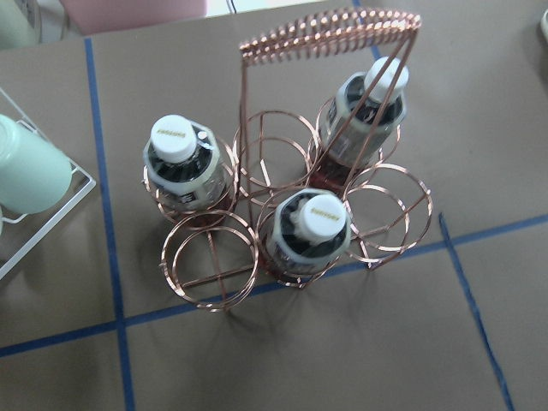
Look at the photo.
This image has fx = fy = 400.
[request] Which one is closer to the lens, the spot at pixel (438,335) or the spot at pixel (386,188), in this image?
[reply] spot at pixel (438,335)
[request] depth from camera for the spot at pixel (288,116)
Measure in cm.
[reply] 59.9
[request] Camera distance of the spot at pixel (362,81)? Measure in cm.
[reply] 37.0
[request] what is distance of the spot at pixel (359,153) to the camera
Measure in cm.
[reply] 39.2
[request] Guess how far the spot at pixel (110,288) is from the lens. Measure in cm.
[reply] 44.9
